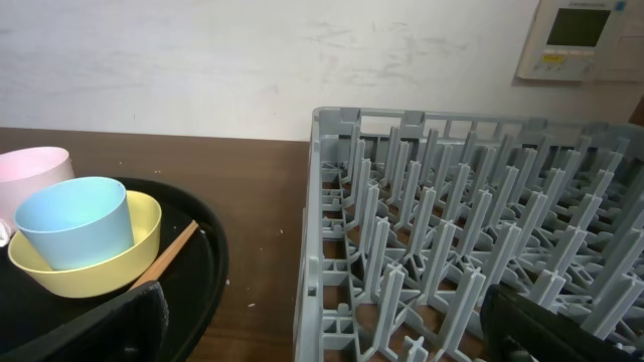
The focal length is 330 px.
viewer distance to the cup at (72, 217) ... 12 inches
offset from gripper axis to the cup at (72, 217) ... 9 inches to the left and 3 inches down
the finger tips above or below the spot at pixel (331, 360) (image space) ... above
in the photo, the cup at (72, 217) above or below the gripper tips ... above
